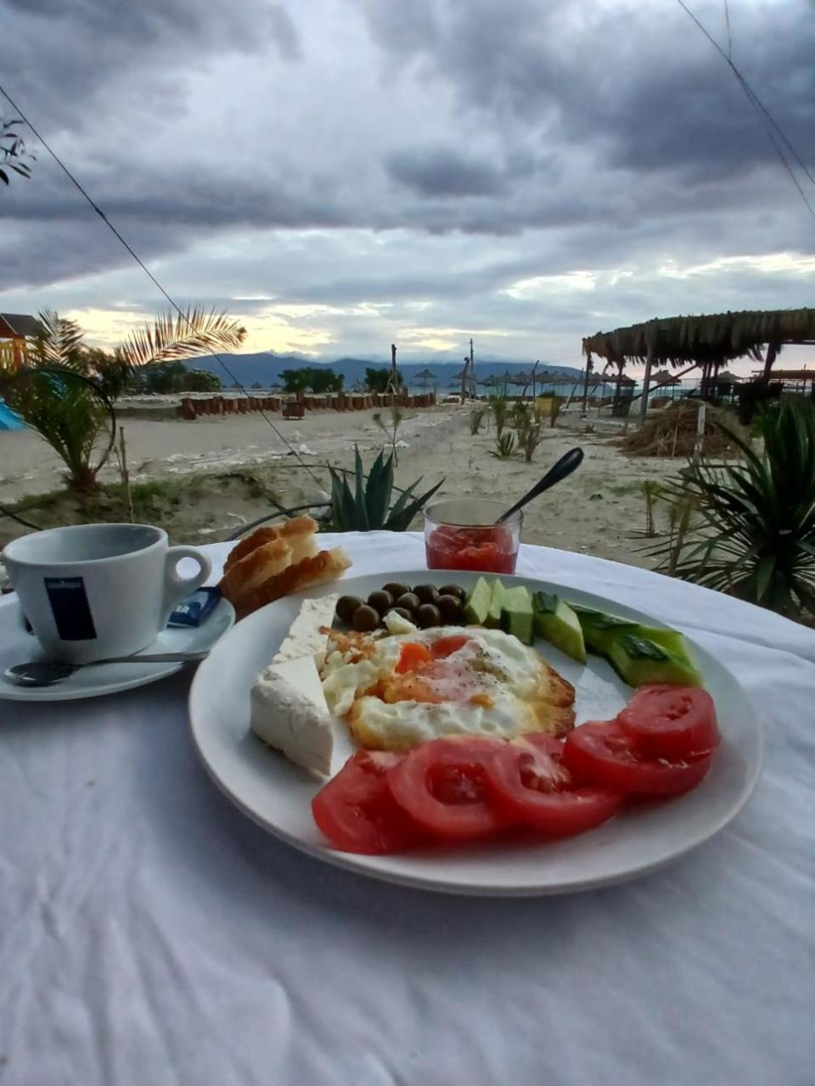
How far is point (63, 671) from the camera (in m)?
0.359
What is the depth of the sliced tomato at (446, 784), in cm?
25.7
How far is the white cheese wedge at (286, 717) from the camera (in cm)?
29.6
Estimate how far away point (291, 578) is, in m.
0.492
